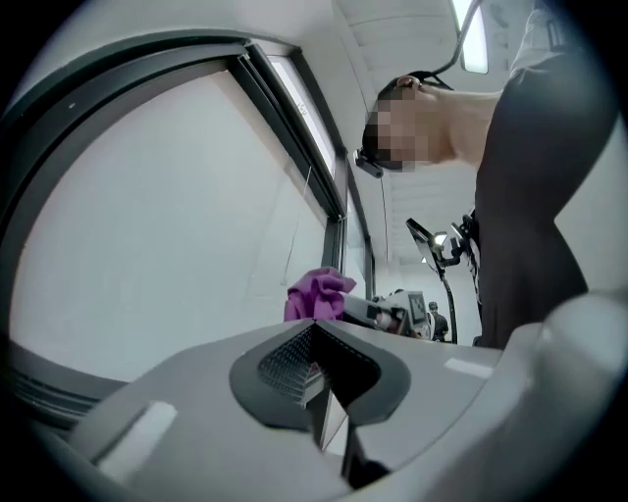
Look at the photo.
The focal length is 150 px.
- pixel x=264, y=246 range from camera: 41.7 cm
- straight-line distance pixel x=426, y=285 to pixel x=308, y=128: 436.1 cm
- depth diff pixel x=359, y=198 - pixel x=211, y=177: 189.4 cm
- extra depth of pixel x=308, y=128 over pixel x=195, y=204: 22.5 cm
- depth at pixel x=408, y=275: 358.6 cm
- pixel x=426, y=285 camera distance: 332.8 cm
